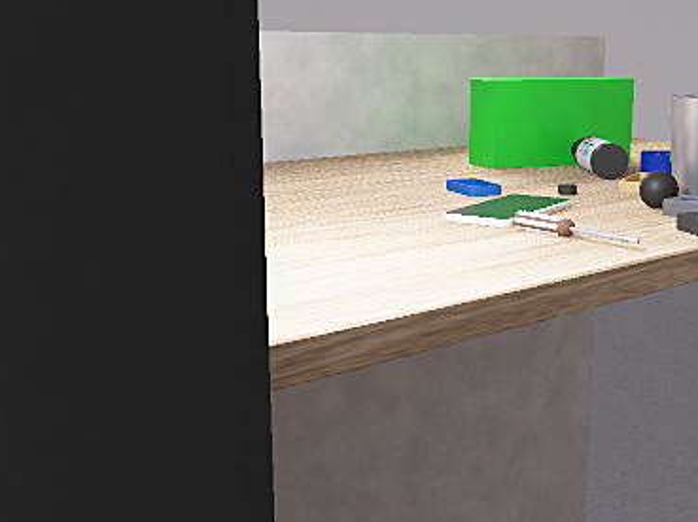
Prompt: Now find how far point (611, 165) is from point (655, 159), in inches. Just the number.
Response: 3.4

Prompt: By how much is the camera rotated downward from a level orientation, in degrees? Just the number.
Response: 12

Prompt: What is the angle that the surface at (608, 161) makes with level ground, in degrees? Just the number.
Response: 90

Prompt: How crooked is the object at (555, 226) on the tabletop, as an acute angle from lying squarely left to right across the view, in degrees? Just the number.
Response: 53

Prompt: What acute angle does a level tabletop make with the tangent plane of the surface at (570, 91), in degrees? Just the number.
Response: 90

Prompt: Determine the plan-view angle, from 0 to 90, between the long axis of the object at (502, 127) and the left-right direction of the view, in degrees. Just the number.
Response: 21

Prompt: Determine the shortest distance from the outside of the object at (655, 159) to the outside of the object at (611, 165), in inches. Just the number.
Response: 1.5

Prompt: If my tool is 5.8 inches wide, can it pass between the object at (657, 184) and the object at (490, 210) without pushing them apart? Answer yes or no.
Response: No.

